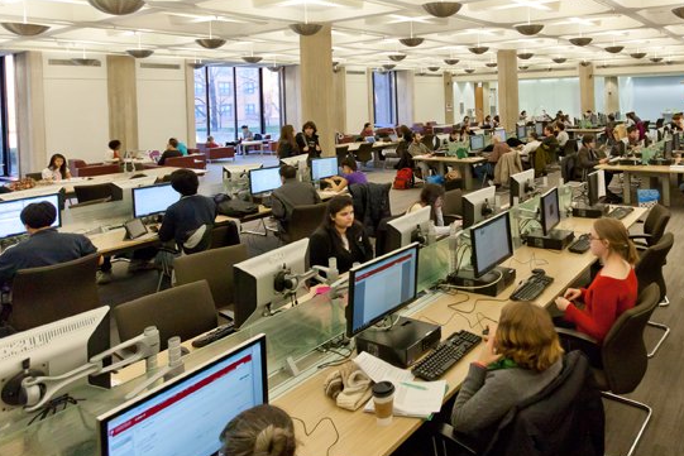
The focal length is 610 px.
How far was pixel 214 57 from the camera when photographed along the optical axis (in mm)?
18681

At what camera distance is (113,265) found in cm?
746

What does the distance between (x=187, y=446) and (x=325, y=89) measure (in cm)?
1012

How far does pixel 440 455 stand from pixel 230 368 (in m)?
1.06

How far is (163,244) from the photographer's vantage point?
5877 millimetres

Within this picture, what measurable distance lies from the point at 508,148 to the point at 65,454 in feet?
36.1

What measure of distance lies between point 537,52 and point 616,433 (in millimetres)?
18830

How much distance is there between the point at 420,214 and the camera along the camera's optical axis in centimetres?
412

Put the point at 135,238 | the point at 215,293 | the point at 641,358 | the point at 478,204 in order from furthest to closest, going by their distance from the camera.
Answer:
the point at 135,238 > the point at 478,204 > the point at 215,293 > the point at 641,358

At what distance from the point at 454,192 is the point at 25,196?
445 cm

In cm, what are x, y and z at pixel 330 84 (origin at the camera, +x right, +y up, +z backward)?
(-21, 270, -1150)

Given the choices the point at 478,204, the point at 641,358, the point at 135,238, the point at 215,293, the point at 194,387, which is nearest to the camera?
the point at 194,387

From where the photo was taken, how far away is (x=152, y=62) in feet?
61.3

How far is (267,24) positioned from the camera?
1225cm

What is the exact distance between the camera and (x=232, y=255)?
14.0ft

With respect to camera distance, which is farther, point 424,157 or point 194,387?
point 424,157

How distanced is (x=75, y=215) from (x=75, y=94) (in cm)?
1169

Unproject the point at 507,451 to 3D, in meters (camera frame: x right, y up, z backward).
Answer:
(0.55, -0.75, -2.04)

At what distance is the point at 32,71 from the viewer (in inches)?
610

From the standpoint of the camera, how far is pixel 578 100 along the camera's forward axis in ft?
98.4

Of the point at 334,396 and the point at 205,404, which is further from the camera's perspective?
the point at 334,396

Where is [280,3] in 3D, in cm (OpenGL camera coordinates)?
(-107, 390, -1063)
